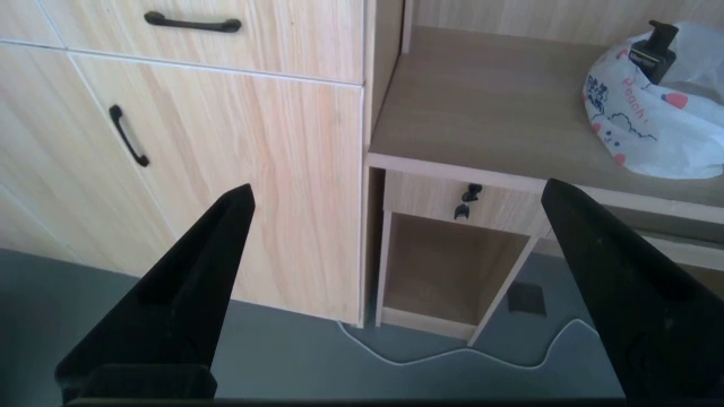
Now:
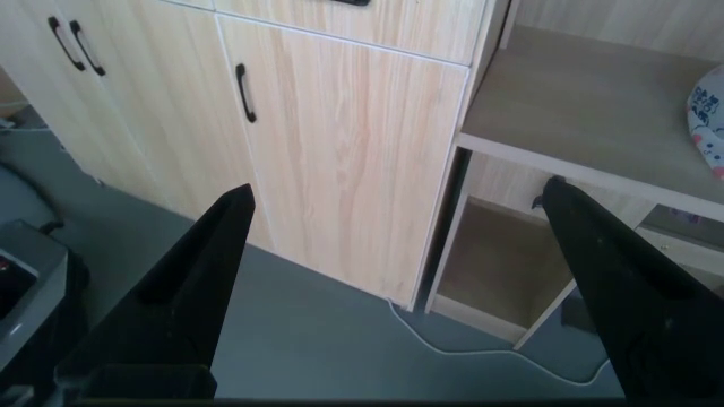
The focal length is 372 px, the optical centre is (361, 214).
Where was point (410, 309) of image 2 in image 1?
[360, 326]
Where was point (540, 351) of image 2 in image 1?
[492, 343]
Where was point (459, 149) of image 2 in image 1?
[372, 169]
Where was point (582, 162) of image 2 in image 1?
[493, 167]
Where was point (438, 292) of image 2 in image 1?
[384, 305]
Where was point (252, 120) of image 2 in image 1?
[145, 164]
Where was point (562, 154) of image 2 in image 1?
[474, 161]
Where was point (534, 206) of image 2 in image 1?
[457, 215]
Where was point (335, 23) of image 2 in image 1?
[208, 52]
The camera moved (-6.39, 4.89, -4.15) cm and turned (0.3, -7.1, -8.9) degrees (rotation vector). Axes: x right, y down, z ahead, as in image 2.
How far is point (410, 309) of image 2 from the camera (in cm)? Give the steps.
Match in image 1: (360, 326)
Lens distortion: small
With the camera's turn undone = (360, 326) rotated by (-0.3, 7.1, 8.9) degrees = (389, 331)
Disparity in y = 331 - 309 = 22 px
Pixels from centre = 331 - 214 = 117 px
Depth = (focal length * move down - pixels from centre * move ahead) / disparity = (372 * 4.89 - 117 * (-4.15)) / 22 = (1819.08 - (-485.55)) / 22 = 2304.63 / 22 = 104.8 cm
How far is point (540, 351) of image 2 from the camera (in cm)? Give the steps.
Match in image 1: (492, 343)
Lens distortion: small
With the camera's turn undone = (492, 343) rotated by (-0.3, 7.1, 8.9) degrees = (523, 375)
Disparity in y = 375 - 351 = 24 px
Pixels from centre = 375 - 214 = 161 px
Depth = (focal length * move down - pixels from centre * move ahead) / disparity = (372 * 4.89 - 161 * (-4.15)) / 24 = (1819.08 - (-668.15)) / 24 = 2487.23 / 24 = 103.6 cm
